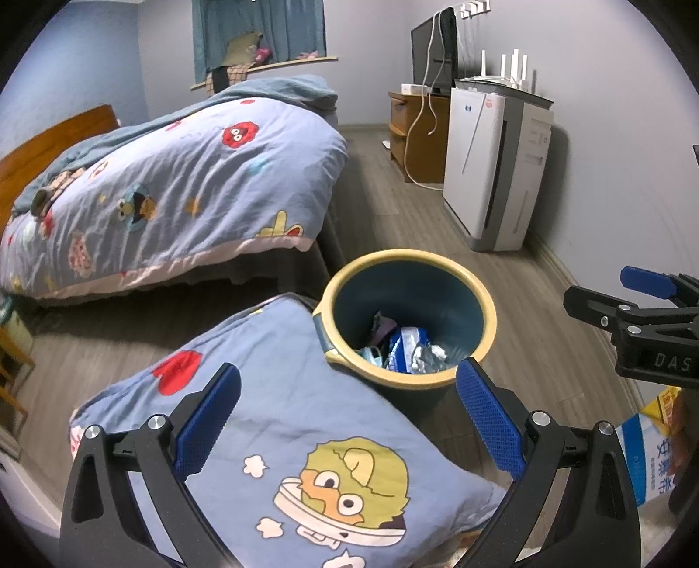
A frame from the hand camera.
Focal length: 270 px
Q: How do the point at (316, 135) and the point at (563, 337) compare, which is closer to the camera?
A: The point at (316, 135) is the nearer one.
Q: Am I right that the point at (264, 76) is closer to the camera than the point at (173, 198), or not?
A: No
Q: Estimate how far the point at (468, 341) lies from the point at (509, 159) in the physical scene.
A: Around 615 millimetres, point to point.
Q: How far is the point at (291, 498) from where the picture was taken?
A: The point at (291, 498) sits about 223 millimetres away.
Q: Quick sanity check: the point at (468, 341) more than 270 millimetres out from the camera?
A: Yes
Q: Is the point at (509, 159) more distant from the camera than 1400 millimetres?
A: No
